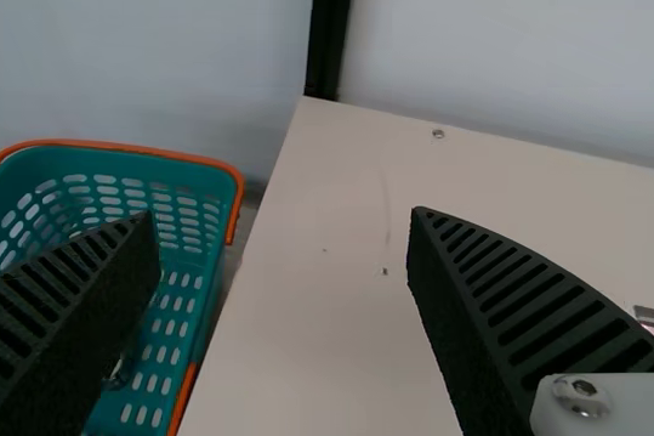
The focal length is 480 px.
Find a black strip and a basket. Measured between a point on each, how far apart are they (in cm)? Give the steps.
Black strip: at (323, 66), depth ≈ 55.0 cm
Basket: at (49, 190), depth ≈ 57.4 cm
Offset across the image ≈ 36.3 cm
Depth offset = 57.4 − 55.0 = 2.4 cm
Distance = √(offset across the image² + depth offset²) = √(36.3² + 2.4²) = 36.4 cm
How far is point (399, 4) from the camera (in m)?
0.516
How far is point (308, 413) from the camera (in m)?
0.347
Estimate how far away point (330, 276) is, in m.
0.420
